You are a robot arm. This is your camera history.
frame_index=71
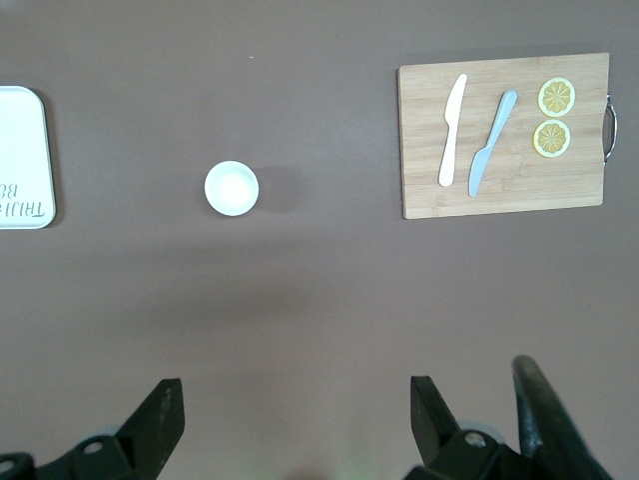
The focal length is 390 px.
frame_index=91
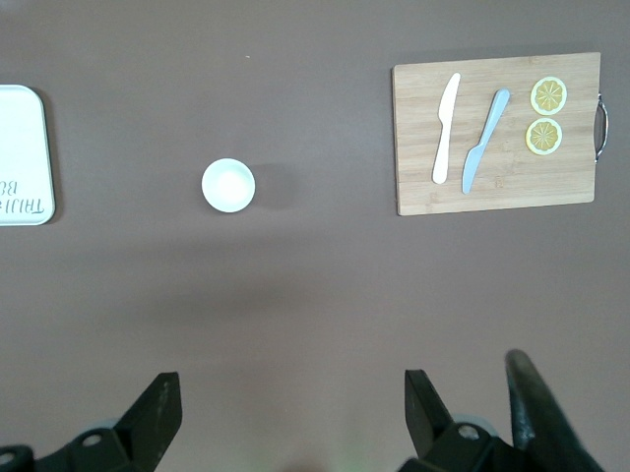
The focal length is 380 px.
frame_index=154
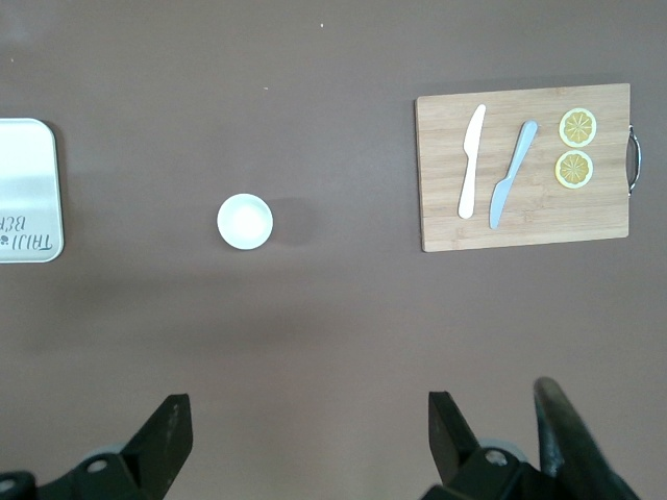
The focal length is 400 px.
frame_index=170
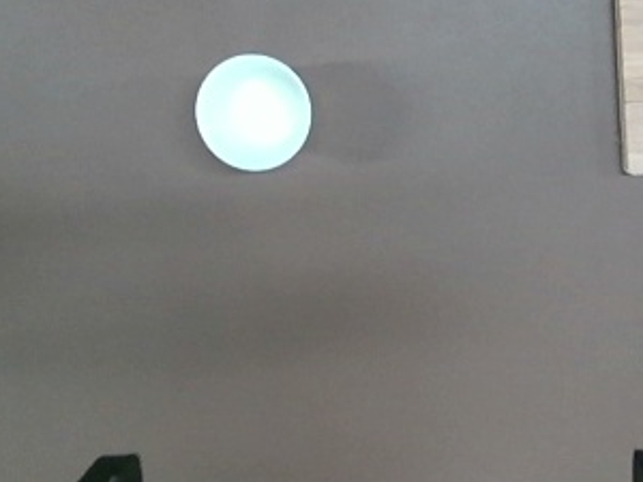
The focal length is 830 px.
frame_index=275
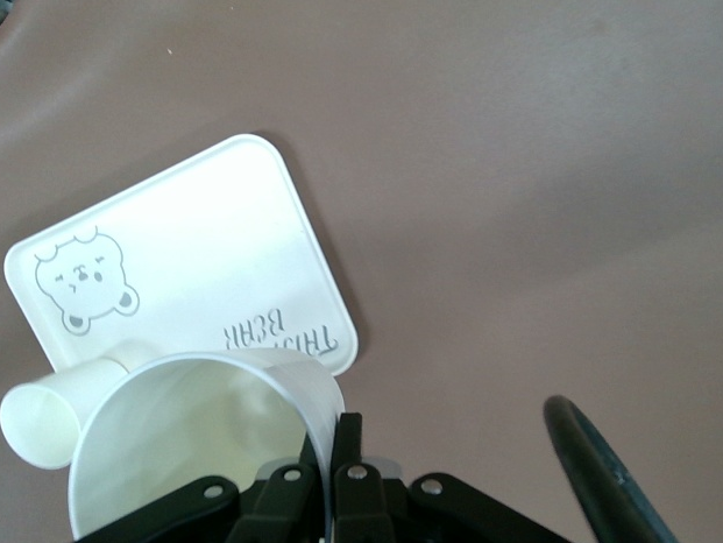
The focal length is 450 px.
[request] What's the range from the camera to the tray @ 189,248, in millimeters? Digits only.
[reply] 410
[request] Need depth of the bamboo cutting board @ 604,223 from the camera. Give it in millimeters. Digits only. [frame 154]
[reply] 640
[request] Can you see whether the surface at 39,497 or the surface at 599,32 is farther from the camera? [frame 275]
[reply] surface at 39,497
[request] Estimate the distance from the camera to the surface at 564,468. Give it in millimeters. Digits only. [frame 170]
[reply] 661
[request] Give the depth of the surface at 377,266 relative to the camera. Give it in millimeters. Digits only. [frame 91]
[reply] 654
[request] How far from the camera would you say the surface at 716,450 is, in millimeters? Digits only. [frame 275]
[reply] 363
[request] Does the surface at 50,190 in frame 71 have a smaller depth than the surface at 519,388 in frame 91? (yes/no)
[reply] no
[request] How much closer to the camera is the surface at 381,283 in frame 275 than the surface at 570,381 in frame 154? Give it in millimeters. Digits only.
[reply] 287
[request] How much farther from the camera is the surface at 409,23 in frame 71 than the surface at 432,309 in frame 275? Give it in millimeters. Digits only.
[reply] 215
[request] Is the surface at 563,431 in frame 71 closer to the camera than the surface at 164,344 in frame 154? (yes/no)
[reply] yes
